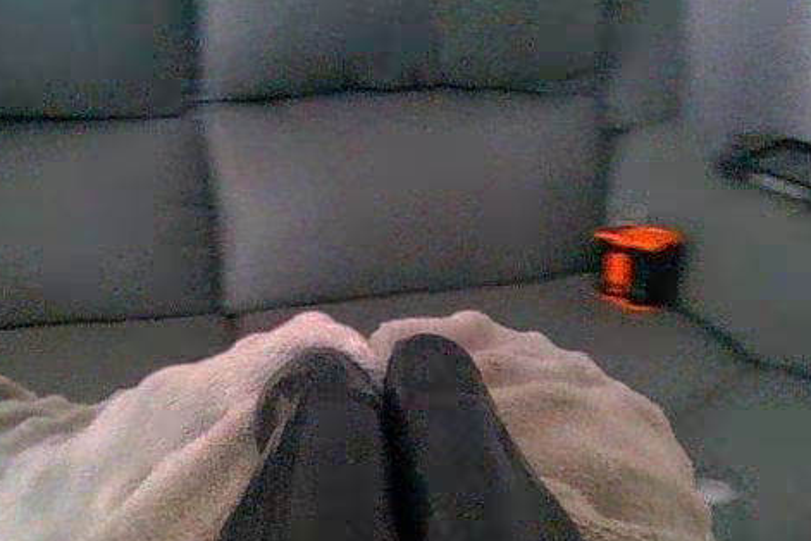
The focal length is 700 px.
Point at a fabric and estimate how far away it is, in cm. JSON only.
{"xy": [424, 190], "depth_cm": 93.7}
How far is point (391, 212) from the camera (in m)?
0.932
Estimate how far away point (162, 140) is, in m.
0.919
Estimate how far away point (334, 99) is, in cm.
94.5
